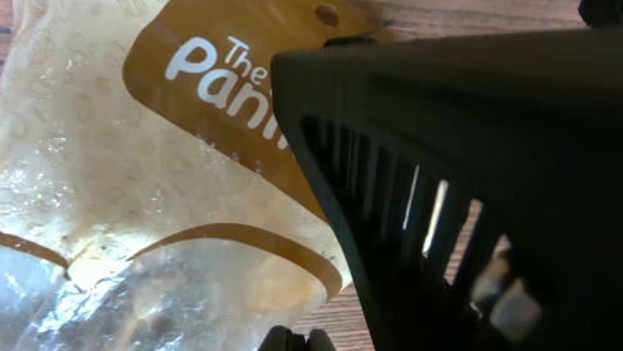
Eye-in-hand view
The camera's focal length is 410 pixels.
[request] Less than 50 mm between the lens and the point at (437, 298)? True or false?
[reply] False
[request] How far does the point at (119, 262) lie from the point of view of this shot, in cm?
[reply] 10.4
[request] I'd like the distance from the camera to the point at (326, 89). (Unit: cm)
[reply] 6.3
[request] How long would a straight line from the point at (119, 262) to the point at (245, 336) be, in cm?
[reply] 3.8
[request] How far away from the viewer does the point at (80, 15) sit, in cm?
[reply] 9.3
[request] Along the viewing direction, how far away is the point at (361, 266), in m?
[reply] 0.065
